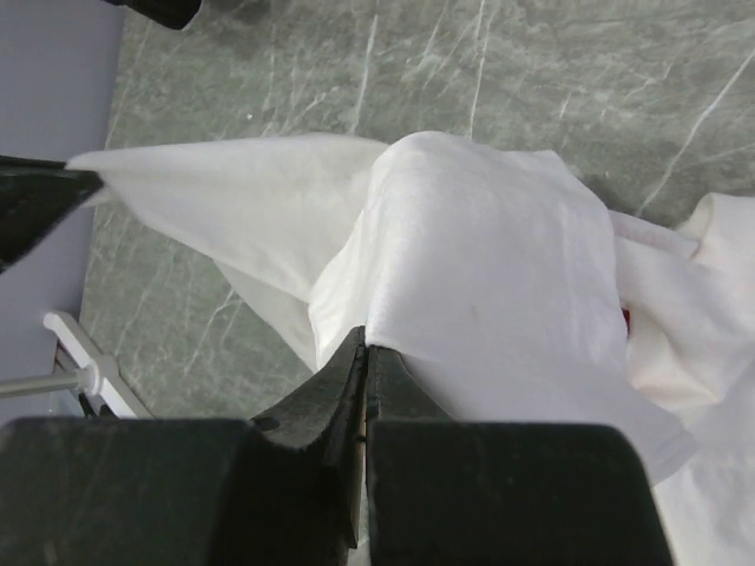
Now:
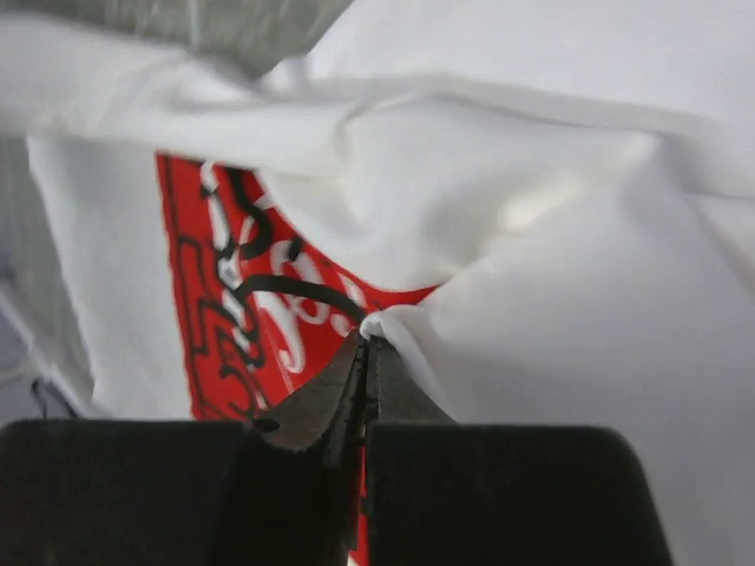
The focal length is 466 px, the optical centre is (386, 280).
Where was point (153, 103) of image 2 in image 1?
[326, 129]
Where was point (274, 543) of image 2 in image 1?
on the gripper
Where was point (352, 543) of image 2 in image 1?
on the gripper
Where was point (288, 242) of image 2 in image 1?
hidden
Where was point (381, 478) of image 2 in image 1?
on the gripper
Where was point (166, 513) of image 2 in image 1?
on the gripper
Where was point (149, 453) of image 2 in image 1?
on the gripper
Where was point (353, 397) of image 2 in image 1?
on the gripper
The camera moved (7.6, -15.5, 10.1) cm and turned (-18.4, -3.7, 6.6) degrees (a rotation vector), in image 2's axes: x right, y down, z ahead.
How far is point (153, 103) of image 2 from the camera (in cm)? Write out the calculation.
Match in image 1: (326, 129)
Lens distortion: small
Without the rotation = (326, 129) rotated by (18.4, 3.7, -6.6) degrees = (319, -52)
Disparity in x = 319 − 153 = 166 px
Pixels from centre = 319 − 386 = -67 px
Depth = (focal length × move right − pixels from centre × move ahead) ÷ disparity = (466 × 7.6 − (-67) × 10.1) ÷ 166 = (3541.6 − (-676.7)) ÷ 166 = 4218.3 ÷ 166 = 25.4 cm
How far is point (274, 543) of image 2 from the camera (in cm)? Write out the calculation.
Match in image 1: it moves with the camera, so can't triangulate
Depth ≈ 4.3 cm
